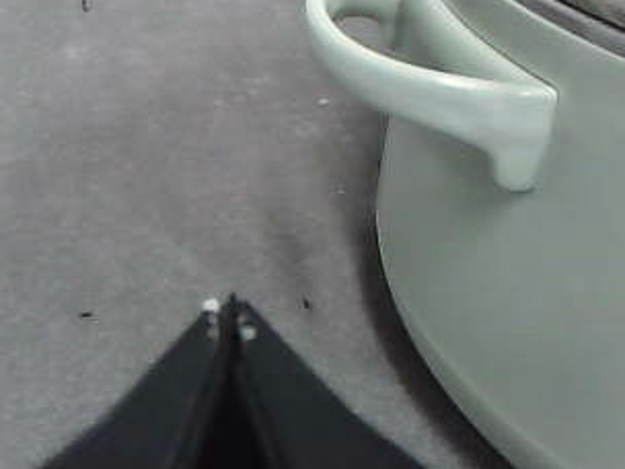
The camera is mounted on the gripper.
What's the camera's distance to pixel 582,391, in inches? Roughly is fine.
Estimated at 8 in.
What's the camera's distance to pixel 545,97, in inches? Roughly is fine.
Estimated at 7 in.
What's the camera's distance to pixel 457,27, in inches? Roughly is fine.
Estimated at 8 in.
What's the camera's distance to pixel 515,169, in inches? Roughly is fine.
Estimated at 8 in.
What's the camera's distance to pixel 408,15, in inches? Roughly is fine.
Estimated at 9 in.
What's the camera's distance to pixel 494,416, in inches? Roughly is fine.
Estimated at 9 in.
